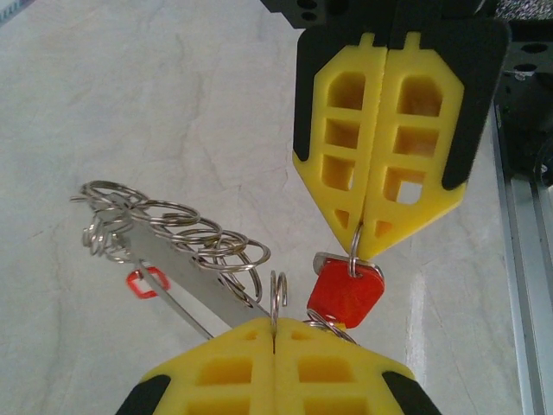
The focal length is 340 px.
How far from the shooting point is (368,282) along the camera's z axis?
0.110m

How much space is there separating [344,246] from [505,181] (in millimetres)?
383

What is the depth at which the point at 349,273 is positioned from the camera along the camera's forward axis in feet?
0.363

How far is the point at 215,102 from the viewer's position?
0.435 meters

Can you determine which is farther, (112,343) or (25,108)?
(25,108)

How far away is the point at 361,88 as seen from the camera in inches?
3.82

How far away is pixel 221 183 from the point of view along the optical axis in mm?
367

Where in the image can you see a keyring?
(202, 237)

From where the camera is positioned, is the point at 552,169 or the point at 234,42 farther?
the point at 234,42

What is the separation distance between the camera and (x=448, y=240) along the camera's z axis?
1.135 ft

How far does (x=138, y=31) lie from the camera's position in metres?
0.509

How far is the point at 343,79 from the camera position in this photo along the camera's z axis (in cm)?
9.5

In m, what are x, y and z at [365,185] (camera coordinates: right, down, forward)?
(0.027, -0.007, 0.099)

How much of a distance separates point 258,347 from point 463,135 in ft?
0.227

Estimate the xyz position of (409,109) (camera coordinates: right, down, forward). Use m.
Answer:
(0.038, -0.027, 0.091)

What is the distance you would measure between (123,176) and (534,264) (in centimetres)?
43.4
